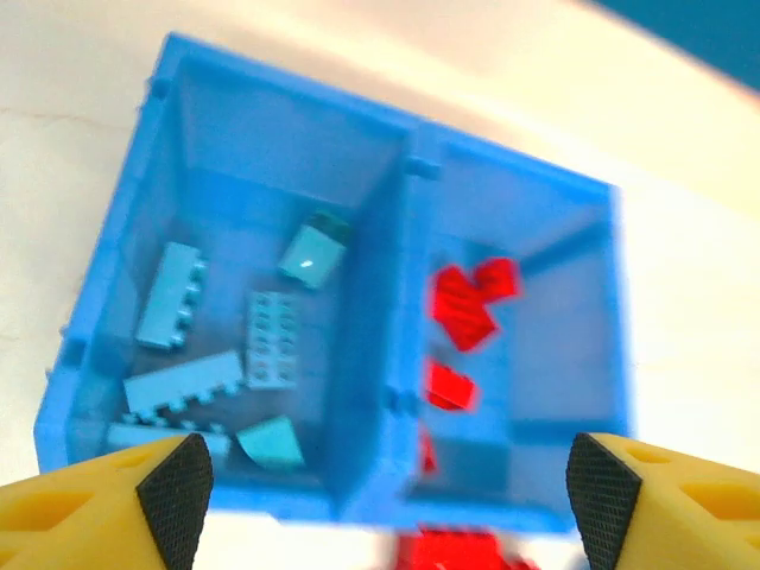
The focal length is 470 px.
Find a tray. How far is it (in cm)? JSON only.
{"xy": [398, 143], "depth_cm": 29.1}
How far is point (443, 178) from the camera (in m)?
0.326
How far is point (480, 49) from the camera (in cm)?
41.6
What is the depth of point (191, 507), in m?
0.087
